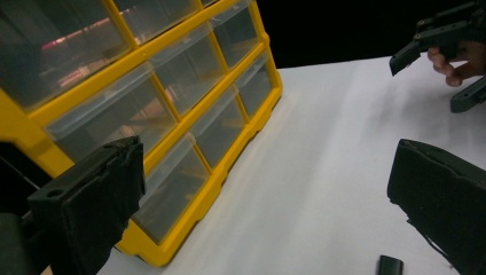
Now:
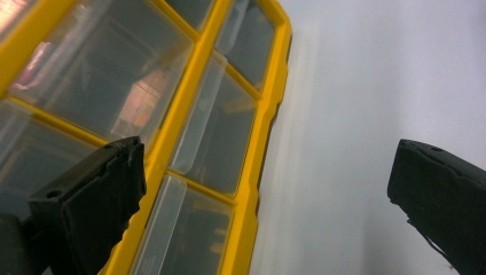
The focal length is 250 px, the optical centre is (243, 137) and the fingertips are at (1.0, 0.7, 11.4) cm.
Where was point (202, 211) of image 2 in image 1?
[187, 175]
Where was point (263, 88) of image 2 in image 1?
[252, 118]
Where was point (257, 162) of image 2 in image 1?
[232, 157]
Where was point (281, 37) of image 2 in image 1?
[273, 94]
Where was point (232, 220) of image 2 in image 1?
[205, 182]
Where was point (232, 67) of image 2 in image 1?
[239, 96]
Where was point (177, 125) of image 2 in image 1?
[201, 111]
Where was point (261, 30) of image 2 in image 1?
[263, 86]
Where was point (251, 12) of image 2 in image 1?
[261, 73]
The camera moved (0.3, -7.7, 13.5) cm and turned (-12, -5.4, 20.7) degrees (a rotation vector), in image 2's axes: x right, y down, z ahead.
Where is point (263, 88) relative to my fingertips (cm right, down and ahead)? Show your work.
Same point in image 1: (252, 118)
Lens distortion: small
With the camera's turn undone = (252, 118) rotated by (12, 5.4, -20.7) degrees = (259, 58)
Parallax in y = 58 - 88 = -30 px
Pixels from centre = 58 - 137 = -79 px
Depth = (focal length · move down - pixels from centre · move ahead) / parallax = (250 · (-7.7) - (-79) · 13.5) / (-30) = (-1925 - (-1066.5)) / (-30) = -858.5 / (-30) = 28.6 cm
Right of the camera = (x - centre x) · depth / focal length = (263 - 243) · 28.6 / 250 = 2.3 cm
Down from the camera = (y - centre y) · depth / focal length = (88 - 137) · 28.6 / 250 = -5.6 cm
Offset = (right, down, depth) - fingertips = (2.3, -5.6, 28.6) - (1.0, 0.7, 11.4) = (1.3, -6.3, 17.2) cm
Would the fingertips close on that exact spot? no
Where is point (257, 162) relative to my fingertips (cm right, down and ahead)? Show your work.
Same point in image 1: (232, 157)
Lens distortion: small
With the camera's turn undone = (232, 157) rotated by (12, 5.4, -20.7) degrees = (254, 104)
Parallax in y = 104 - 162 = -58 px
Pixels from centre = 104 - 137 = -33 px
Depth = (focal length · move down - pixels from centre · move ahead) / parallax = (250 · (-7.7) - (-33) · 13.5) / (-58) = (-1925 - (-445.5)) / (-58) = -1479.5 / (-58) = 25.5 cm
Right of the camera = (x - centre x) · depth / focal length = (257 - 243) · 25.5 / 250 = 1.4 cm
Down from the camera = (y - centre y) · depth / focal length = (162 - 137) · 25.5 / 250 = 2.5 cm
Offset = (right, down, depth) - fingertips = (1.4, 2.5, 25.5) - (1.0, 0.7, 11.4) = (0.4, 1.8, 14.1) cm
Would the fingertips close on that exact spot? no
